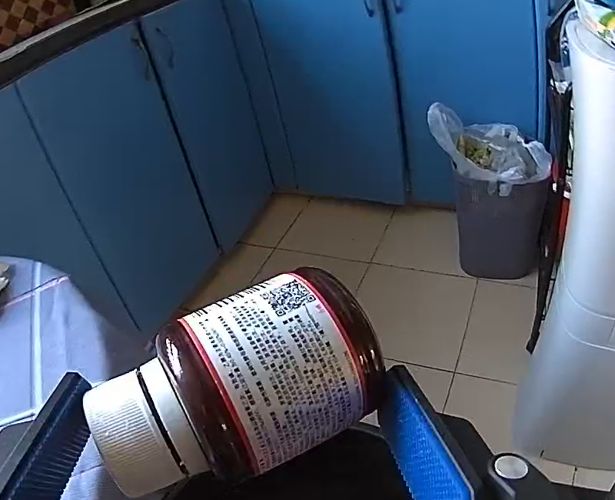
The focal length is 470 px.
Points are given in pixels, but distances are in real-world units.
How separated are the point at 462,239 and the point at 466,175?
21.2 cm

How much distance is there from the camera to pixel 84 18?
82.8cm

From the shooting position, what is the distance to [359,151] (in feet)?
4.420

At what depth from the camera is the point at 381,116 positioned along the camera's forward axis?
124.8cm

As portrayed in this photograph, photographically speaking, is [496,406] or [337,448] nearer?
[337,448]

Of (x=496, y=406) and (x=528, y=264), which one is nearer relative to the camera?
(x=496, y=406)

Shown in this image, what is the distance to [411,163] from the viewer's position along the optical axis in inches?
51.41

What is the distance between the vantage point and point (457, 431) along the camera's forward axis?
3.35 inches

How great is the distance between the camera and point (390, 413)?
107 mm

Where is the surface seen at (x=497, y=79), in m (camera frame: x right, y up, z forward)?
(0.484, 0.415, 1.057)

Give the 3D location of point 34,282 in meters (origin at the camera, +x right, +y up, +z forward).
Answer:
(-0.270, -0.033, 0.415)

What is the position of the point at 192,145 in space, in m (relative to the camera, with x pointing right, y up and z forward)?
(-0.290, 0.270, 1.164)

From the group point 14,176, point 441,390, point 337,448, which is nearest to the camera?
point 337,448

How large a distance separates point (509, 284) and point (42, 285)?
1.053 meters

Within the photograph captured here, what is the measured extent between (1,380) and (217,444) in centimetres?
32.4

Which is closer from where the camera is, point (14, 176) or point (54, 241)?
point (14, 176)

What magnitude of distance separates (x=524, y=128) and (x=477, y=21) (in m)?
0.297

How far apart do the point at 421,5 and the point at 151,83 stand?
67.1cm

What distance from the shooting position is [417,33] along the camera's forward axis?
3.480 feet

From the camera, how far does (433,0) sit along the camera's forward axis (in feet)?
3.251

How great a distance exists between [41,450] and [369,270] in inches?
47.53

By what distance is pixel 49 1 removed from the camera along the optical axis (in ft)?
3.454

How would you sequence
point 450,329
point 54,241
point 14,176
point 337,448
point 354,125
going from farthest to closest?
point 354,125 > point 450,329 > point 54,241 > point 14,176 > point 337,448
